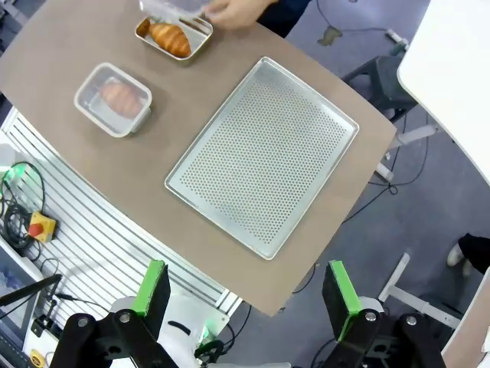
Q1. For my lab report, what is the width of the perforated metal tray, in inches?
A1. 12.1 inches

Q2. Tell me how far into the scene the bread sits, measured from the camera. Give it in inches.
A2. It's 23.5 inches away.

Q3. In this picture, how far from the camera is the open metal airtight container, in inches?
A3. Its depth is about 25.3 inches.

